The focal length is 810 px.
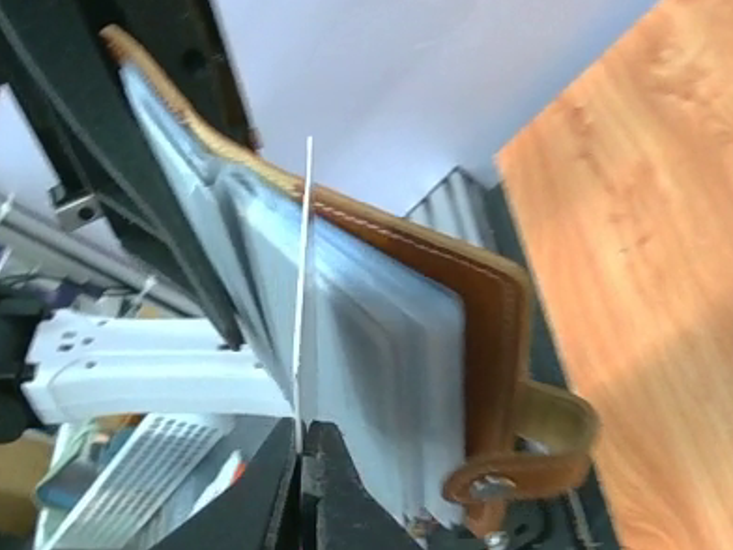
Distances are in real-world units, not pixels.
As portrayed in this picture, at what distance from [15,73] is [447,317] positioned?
0.571 feet

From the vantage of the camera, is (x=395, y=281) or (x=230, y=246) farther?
(x=230, y=246)

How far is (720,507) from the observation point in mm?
420

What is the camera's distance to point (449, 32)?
28.11 inches

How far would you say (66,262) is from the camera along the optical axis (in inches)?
31.34

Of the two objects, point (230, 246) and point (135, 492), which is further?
point (135, 492)

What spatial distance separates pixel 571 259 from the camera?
1.998 ft

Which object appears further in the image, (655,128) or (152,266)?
(655,128)

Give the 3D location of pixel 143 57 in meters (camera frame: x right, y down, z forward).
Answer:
(-0.063, -0.061, 0.228)

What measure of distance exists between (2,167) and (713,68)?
601mm

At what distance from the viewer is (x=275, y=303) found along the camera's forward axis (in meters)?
0.191

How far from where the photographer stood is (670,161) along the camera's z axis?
0.576 meters

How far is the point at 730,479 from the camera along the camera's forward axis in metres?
0.423

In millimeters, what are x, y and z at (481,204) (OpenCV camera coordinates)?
(108, -65, 769)

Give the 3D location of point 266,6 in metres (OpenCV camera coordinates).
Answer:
(-0.084, -0.223, 0.685)

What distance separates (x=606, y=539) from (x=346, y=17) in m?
0.467

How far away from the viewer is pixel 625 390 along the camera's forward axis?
0.508 metres

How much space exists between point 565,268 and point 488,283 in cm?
47.7

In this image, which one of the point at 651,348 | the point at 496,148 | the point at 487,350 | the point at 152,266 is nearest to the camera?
the point at 487,350

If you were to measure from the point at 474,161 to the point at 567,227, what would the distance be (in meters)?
0.191

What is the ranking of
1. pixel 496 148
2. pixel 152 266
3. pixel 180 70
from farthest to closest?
pixel 496 148, pixel 152 266, pixel 180 70

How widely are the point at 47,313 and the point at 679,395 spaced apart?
1.306 feet

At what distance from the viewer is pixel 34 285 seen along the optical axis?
54.1cm
